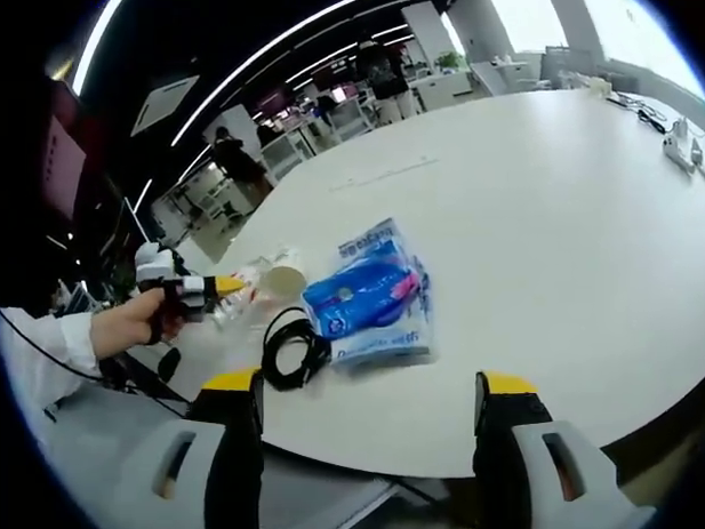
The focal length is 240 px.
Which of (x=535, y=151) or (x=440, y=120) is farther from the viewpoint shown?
(x=440, y=120)

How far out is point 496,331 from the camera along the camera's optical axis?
0.195m

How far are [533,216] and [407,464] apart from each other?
0.332 metres

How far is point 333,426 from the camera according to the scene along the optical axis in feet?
0.679

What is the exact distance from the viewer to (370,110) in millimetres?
2744

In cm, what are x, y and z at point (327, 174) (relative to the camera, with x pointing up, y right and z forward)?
(31.8, -9.1, 80.7)

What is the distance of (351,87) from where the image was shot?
107.24 inches

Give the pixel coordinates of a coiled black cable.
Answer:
[289, 350]

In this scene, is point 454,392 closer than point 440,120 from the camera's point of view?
Yes

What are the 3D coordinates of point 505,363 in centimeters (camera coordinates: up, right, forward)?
(-8.9, 13.5, 17.0)

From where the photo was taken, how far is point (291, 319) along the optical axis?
0.357 meters

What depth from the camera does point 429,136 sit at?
64.1cm

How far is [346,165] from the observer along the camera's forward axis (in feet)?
2.555

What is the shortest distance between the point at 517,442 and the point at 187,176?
6.216 metres

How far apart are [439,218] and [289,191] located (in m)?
0.700

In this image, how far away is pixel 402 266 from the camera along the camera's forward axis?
280mm

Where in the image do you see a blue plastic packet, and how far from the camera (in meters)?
(373, 296), 0.277 meters

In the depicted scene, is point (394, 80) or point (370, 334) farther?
point (394, 80)

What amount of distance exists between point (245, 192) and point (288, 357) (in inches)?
167.90
